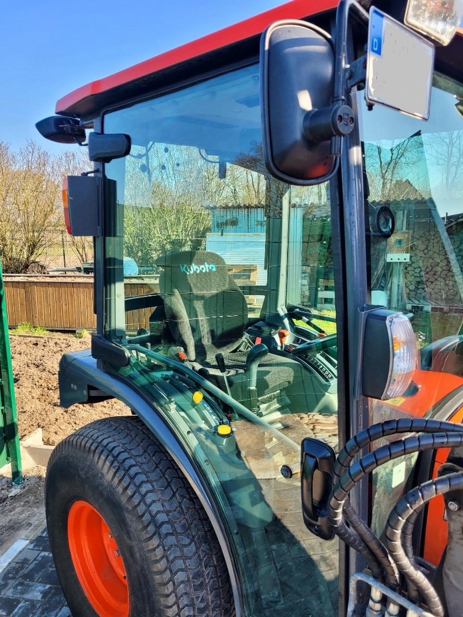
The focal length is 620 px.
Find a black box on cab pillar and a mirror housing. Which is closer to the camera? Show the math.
Black box on cab pillar: pixel (84, 205), depth ≈ 181.7 cm
Mirror housing: pixel (300, 102), depth ≈ 111.7 cm
Depths: 111.7 < 181.7
Closer: mirror housing
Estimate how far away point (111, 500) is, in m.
1.68
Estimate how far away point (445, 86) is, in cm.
145.2
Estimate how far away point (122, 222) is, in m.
1.81
